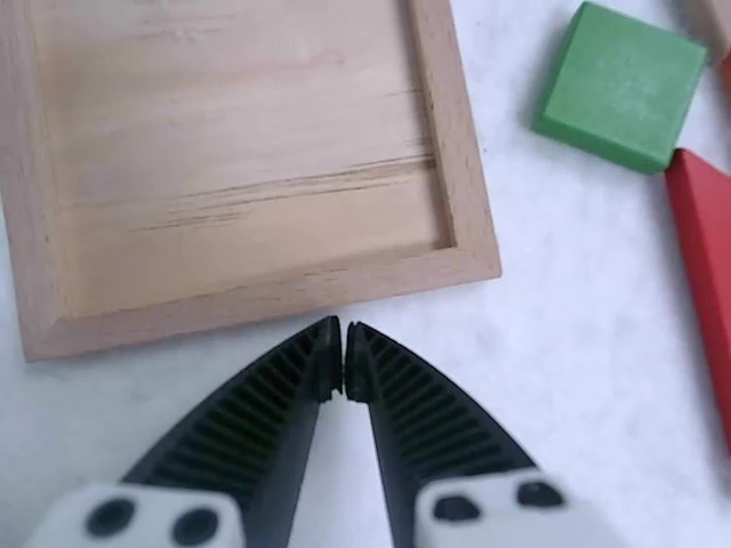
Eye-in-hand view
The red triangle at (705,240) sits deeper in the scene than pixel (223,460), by 4.4 cm.
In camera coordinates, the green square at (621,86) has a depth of 13.1 cm.
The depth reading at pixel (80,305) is 13.3 cm.
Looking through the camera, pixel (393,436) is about 9.1 cm away.
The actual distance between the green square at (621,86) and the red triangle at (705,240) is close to 4.4 cm.
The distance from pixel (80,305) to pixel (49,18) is 7.9 cm.
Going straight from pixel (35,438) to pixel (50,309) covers 3.3 cm.
